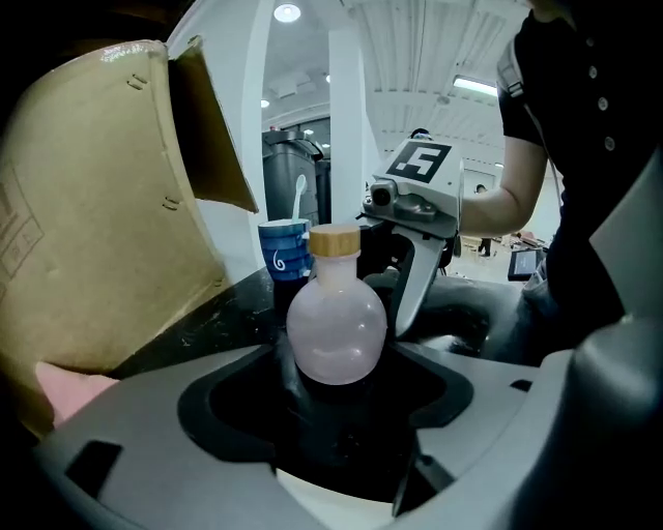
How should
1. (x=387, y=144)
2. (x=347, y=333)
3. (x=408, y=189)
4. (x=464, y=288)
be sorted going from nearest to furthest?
(x=347, y=333) → (x=408, y=189) → (x=464, y=288) → (x=387, y=144)

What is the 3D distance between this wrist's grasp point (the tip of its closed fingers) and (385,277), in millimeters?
162

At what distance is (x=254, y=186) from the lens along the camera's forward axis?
0.482 metres

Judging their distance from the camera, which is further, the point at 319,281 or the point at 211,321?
the point at 211,321

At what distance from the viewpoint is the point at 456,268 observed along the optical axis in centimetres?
214.0

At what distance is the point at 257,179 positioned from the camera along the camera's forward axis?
19.12 inches

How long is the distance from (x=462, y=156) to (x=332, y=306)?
166 millimetres

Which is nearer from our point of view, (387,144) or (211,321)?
(211,321)

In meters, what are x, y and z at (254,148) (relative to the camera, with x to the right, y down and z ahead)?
(-0.272, -0.409, 0.435)

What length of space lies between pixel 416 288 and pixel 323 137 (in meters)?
7.876

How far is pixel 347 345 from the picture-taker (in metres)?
0.087

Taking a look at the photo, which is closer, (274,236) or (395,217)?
(395,217)

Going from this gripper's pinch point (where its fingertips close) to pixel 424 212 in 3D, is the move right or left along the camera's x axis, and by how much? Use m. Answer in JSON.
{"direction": "right", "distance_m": 0.074}

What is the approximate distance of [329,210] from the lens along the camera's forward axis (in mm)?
1415

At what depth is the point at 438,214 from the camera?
12.6 centimetres

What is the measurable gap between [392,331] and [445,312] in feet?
0.402

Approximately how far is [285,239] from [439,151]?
7.71 inches

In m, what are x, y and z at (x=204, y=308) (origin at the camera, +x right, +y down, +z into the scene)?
(-0.177, 0.060, 0.177)

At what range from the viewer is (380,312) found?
0.306 ft

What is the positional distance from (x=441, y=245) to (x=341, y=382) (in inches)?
5.28

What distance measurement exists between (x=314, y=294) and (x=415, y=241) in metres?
0.097

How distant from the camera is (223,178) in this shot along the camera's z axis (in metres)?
0.205

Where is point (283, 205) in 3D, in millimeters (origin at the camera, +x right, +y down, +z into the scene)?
(-250, -308, 747)

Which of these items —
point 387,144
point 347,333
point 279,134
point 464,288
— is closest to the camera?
point 347,333

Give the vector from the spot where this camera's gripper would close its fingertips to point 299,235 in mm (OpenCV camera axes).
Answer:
(-50, -93, 88)

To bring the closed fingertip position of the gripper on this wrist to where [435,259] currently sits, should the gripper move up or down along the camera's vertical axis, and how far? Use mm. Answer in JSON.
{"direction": "up", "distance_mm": 59}

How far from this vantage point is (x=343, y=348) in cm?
8.7
